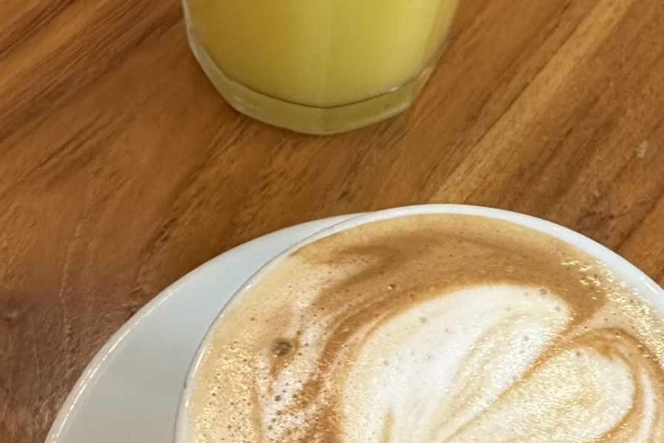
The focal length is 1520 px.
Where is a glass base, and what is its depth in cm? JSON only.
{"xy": [304, 112], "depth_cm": 35.7}
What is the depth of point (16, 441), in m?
0.312
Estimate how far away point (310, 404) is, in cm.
26.7
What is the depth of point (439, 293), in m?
0.281
